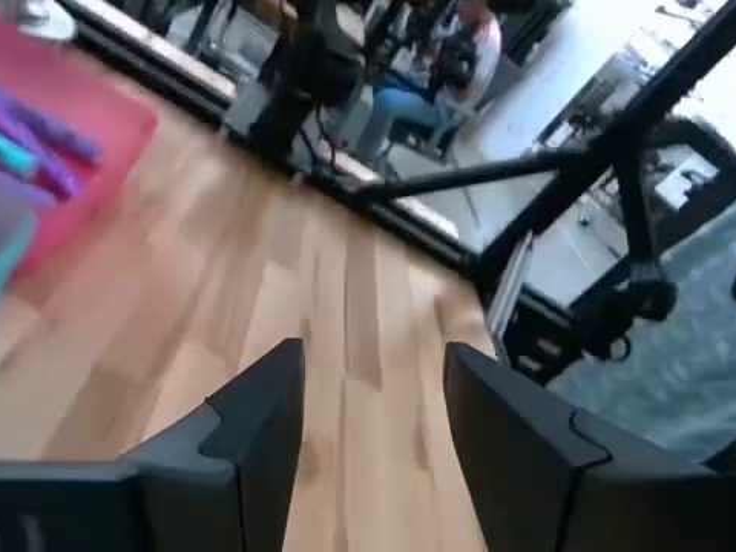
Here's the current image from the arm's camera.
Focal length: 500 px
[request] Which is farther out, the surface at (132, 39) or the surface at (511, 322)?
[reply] the surface at (511, 322)
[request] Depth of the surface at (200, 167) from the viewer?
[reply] 53.2cm
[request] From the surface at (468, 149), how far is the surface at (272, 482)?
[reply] 478.7cm
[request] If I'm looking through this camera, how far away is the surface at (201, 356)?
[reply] 34.8cm
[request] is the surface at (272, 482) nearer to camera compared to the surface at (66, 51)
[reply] yes
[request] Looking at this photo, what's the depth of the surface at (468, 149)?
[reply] 461.6cm
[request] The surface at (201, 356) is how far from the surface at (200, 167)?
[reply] 26.2cm
